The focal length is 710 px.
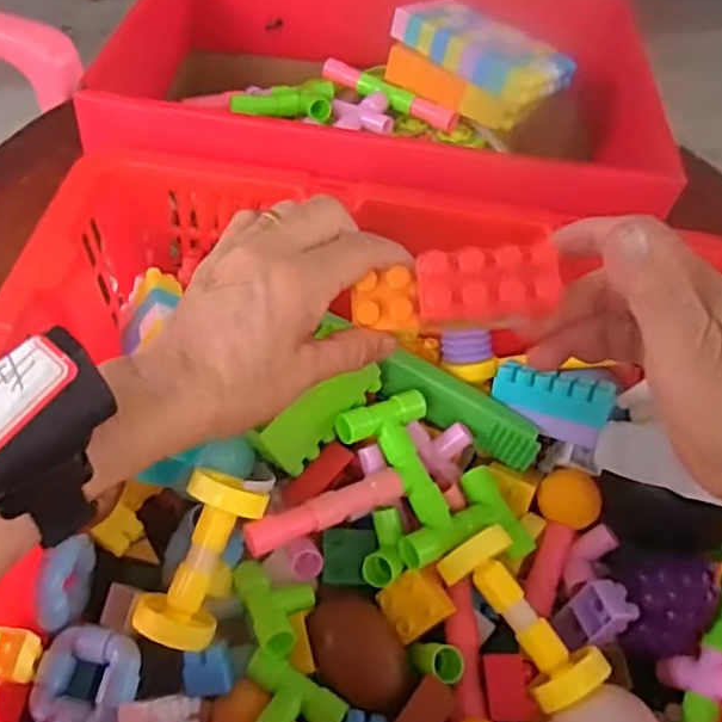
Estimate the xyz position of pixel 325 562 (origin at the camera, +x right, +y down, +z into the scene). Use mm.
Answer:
(-22, 119, 414)

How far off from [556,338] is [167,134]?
0.28 metres

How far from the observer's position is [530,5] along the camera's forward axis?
613 millimetres

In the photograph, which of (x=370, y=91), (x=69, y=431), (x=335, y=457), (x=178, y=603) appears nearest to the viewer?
(x=69, y=431)

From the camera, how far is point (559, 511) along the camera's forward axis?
0.46 m

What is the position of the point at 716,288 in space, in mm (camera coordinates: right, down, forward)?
(136, -28, 287)

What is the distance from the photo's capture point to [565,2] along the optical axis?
1.990ft

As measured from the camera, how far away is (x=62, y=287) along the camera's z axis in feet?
1.24

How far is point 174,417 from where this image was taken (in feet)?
0.91

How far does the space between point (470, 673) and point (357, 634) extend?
6.3cm

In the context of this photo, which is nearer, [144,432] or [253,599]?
[144,432]

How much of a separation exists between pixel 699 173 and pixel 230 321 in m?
0.63

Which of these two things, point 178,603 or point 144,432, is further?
point 178,603

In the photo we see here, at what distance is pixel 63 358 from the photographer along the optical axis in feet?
0.73

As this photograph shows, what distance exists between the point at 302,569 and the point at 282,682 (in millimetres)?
63

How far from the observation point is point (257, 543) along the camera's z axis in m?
0.38

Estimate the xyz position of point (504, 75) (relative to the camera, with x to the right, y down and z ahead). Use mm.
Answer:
(106, -214, 543)

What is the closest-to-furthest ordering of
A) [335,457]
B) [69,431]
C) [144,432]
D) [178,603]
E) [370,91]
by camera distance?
[69,431] < [144,432] < [178,603] < [335,457] < [370,91]

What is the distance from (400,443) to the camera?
43.0cm

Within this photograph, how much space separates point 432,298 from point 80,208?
229 millimetres

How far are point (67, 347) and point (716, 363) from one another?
0.23 metres

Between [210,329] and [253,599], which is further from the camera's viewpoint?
[253,599]

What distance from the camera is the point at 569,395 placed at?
0.44 meters
